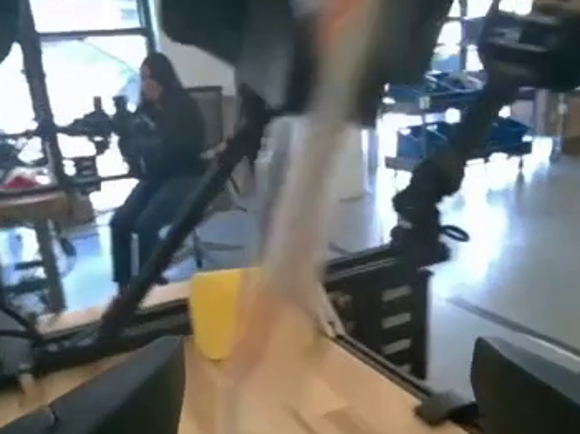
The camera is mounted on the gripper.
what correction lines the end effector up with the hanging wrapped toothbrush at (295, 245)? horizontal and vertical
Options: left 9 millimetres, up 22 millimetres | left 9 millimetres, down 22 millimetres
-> left 9 millimetres, up 22 millimetres
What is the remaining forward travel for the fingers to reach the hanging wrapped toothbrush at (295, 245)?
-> 7 millimetres
